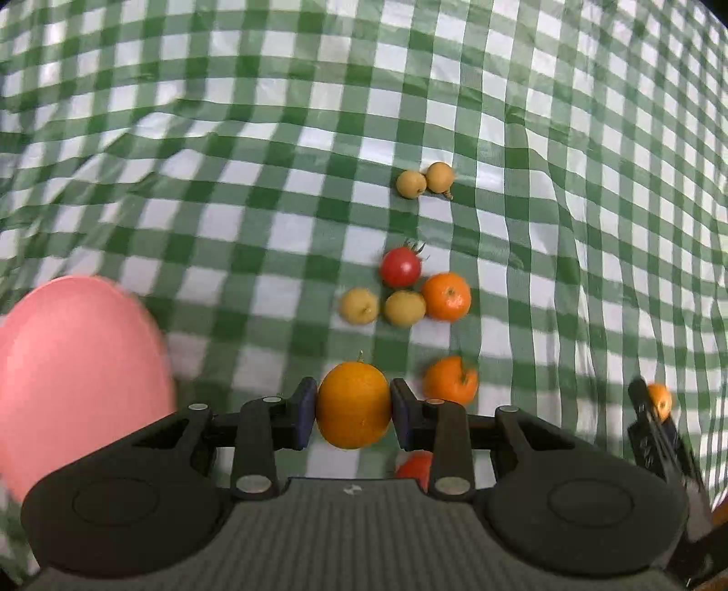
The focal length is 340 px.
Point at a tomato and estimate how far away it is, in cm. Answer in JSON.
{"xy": [400, 267], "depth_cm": 25.3}
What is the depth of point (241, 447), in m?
0.072
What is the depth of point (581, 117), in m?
0.297
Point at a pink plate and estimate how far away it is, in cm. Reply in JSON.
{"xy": [84, 370], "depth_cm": 19.3}
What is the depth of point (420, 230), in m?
0.287
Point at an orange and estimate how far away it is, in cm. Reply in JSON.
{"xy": [352, 401], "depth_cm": 12.8}
